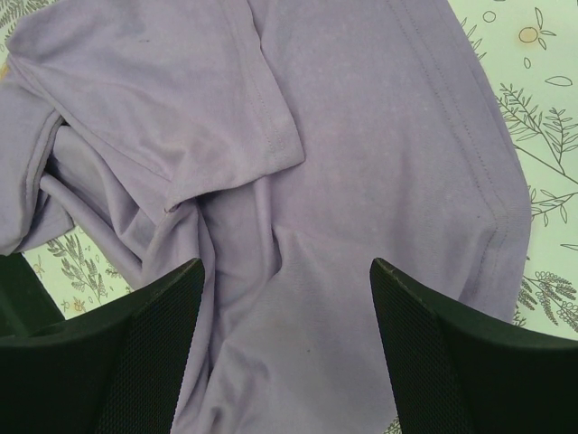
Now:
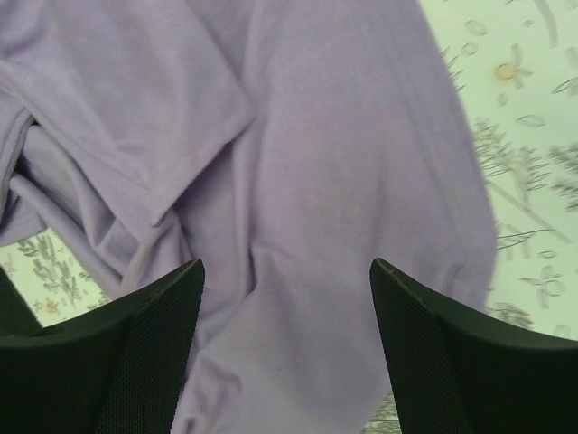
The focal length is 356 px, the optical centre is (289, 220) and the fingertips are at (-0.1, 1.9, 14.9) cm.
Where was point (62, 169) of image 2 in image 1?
[90, 164]
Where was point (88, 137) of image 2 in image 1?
[113, 134]
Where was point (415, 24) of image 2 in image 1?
out of view
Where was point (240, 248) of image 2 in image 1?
[263, 232]
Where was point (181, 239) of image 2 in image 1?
[200, 226]
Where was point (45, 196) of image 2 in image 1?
[74, 195]
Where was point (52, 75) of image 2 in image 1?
[83, 78]
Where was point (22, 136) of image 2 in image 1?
[51, 137]
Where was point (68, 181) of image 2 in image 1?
[95, 175]
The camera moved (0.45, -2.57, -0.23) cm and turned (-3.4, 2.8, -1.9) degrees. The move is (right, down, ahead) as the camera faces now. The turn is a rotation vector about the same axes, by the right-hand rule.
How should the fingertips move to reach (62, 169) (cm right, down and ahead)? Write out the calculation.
Match in image 1: (90, 164)
Lens distortion: small
Without the rotation = (90, 164) rotated by (3.4, -2.8, 1.9) degrees = (66, 133)
Disparity in y = 133 - 169 = -36 px
Pixels from centre = 133 - 220 = -87 px
Depth = (focal length × move down - pixels from centre × move ahead) / disparity = (356 × (-2.57) - (-87) × (-0.23)) / (-36) = (-914.92 - 20.01) / (-36) = -934.93 / (-36) = 26.0 cm
Right of the camera ≈ -16.8 cm
Down from the camera ≈ -3.8 cm
Offset = (right, down, depth) - fingertips = (-16.8, -3.8, 26.0) - (-0.1, 1.9, 14.9) = (-16.7, -5.7, 11.1) cm
Would the fingertips close on that exact spot? no
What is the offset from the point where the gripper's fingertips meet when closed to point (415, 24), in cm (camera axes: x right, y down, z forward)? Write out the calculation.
Match in image 1: out of view, so can't triangulate
Estimated depth ≈ 20.0 cm
Right of the camera ≈ 7.2 cm
Down from the camera ≈ -11.1 cm
Offset = (right, down, depth) - fingertips = (7.2, -11.1, 20.0) - (-0.1, 1.9, 14.9) = (7.3, -13.0, 5.1) cm
Would the fingertips close on that exact spot? no
